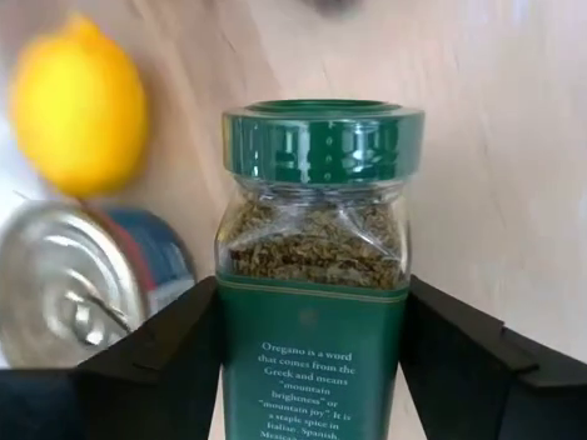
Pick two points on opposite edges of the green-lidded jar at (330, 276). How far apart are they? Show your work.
Actual size ~ 4.2 cm
Opposite edges: (215, 269), (408, 282)
Apparent size = sqrt((408 - 215)**2 + (282 - 269)**2) = 193 px
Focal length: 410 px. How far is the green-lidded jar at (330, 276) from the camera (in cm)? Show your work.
Depth = focal length * actual size / apparent size = 410 * 4.2 / 193 = 8.9 cm
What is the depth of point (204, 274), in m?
0.183
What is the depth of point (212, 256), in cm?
18.0
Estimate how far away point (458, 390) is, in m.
0.071
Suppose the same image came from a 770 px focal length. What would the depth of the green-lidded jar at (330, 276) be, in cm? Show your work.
Depth = focal length * actual size / apparent size = 770 * 4.2 / 193 = 16.8 cm
